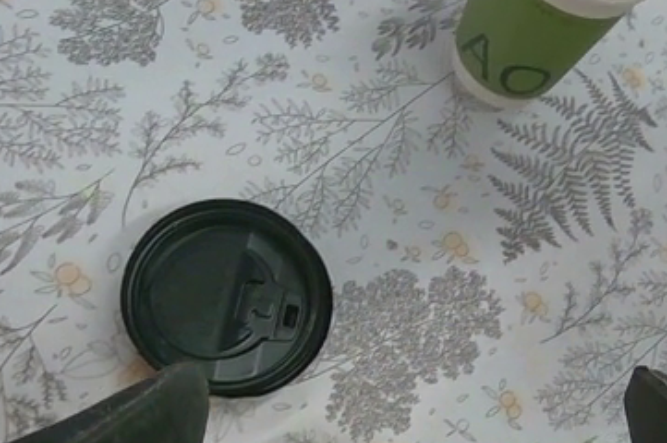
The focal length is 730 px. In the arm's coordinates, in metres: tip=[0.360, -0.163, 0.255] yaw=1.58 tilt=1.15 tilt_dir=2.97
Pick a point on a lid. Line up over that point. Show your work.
Lid: at (226, 288)
Where the gripper would land: (251, 437)
Offset right in the image ≈ -0.018 m
Offset up in the image ≈ 0.068 m
Image right, in the arm's axes = (cos(yaw), sin(yaw)) = (cos(1.58), sin(1.58)) = (-0.009, 1.000)
Image up, in the arm's axes = (-sin(yaw), cos(yaw)) = (-1.000, -0.009)
Move = offset right × image right + offset up × image up = -0.018 × (-0.009, 1.000) + 0.068 × (-1.000, -0.009) = (-0.068, -0.019) m
Target = tip + move = (0.360, -0.163) + (-0.068, -0.019) = (0.292, -0.182) m
Length of the move = √((-0.068)² + (-0.019)²) = 0.071 m
Lined up before the move (within 0.02 m)? 0.071 ≥ 0.02, so no
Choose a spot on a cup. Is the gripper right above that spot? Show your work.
Cup: at (531, 23)
Where the gripper would land: (251, 437)
Offset right in the image ≈ 0.108 m
Offset up in the image ≈ 0.195 m
Image right, in the arm's axes = (cos(yaw), sin(yaw)) = (cos(1.58), sin(1.58)) = (-0.009, 1.000)
Image up, in the arm's axes = (-sin(yaw), cos(yaw)) = (-1.000, -0.009)
Move = offset right × image right + offset up × image up = 0.108 × (-0.009, 1.000) + 0.195 × (-1.000, -0.009) = (-0.196, 0.106) m
Target = tip + move = (0.360, -0.163) + (-0.196, 0.106) = (0.164, -0.057) m
Length of the move = √((-0.196)² + 0.106²) = 0.223 m
Lined up (within 0.02 m)? 0.223 ≥ 0.02, so no
